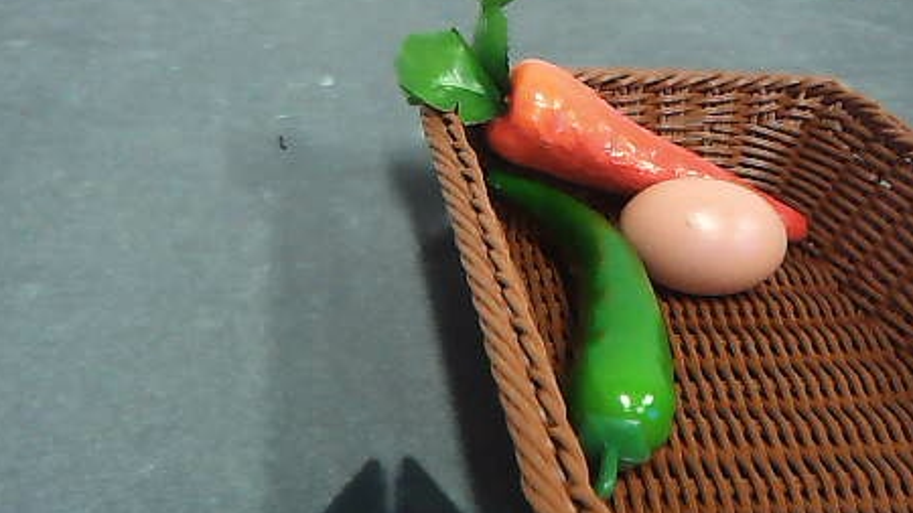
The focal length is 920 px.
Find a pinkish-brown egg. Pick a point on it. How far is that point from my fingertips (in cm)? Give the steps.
Where the fingertips would meet: at (400, 484), depth: about 12.3 cm
Pinkish-brown egg: at (705, 238), depth: about 33.0 cm
Ahead = object depth - fingertip depth = 33.0 - 12.3 = 20.7 cm
Right of the fingertips: about 11.0 cm
Down from the fingertips: about -3.8 cm
Total distance = sqrt(ahead^2 + right^2 + down^2) = sqrt(20.7^2 + 11.0^2 + (-3.8)^2) = 23.7 cm
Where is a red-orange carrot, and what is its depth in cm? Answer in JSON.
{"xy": [623, 144], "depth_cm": 36.1}
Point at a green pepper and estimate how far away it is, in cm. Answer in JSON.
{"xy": [613, 323], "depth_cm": 28.3}
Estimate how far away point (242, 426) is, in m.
0.298
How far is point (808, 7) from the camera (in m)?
0.712
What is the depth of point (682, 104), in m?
0.408
